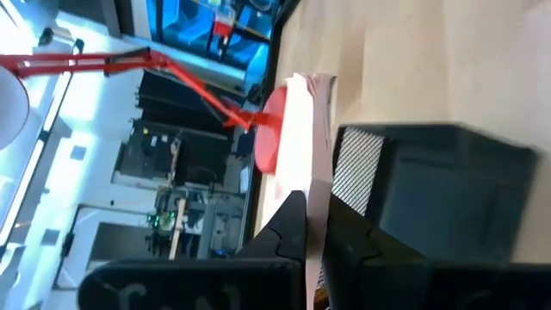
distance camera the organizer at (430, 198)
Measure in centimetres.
18.0 cm
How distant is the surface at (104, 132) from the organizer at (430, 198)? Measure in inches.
183.9 in
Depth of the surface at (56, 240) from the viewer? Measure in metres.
3.431 m
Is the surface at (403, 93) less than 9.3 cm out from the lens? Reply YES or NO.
NO
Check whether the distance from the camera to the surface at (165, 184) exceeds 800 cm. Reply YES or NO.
NO
